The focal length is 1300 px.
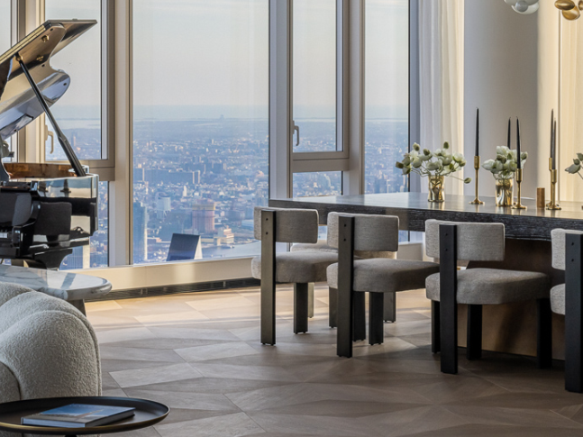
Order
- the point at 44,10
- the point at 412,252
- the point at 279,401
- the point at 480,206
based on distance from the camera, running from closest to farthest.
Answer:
the point at 279,401
the point at 480,206
the point at 44,10
the point at 412,252

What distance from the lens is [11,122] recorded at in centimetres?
810

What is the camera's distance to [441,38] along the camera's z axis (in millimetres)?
11377

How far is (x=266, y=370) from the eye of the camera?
7081 mm

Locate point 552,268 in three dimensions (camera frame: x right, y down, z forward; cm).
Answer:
(147, 28, 728)

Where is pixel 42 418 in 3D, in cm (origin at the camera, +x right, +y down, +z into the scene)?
(-67, 54, 353)

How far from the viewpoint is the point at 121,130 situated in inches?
395

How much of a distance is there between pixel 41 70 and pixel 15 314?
13.6ft

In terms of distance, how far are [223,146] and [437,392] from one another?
4.53 m

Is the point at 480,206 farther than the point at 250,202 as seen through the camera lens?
No

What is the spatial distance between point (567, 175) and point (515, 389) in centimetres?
465

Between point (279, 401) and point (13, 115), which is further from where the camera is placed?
point (13, 115)

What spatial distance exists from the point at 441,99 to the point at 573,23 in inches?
52.0

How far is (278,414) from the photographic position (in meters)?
6.03

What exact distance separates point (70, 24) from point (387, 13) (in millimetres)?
4213

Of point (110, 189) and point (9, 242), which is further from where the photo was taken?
point (110, 189)

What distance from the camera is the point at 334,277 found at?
301 inches

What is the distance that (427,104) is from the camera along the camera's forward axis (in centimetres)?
1146

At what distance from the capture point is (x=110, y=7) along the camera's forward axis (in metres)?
9.90

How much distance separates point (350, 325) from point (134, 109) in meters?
3.47

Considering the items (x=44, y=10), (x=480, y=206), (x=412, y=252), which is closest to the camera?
(x=480, y=206)

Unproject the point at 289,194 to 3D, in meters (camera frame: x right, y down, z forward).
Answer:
(-0.01, -0.21, 10.96)

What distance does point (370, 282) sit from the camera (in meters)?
7.44
